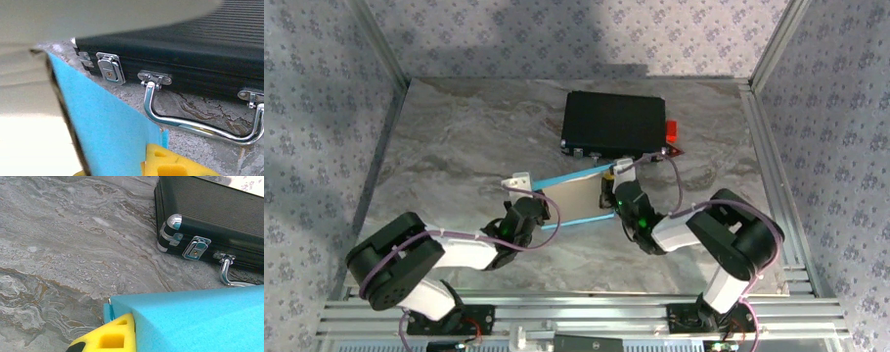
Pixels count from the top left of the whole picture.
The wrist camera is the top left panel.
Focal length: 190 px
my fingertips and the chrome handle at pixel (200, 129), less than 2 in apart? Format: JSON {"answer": false}
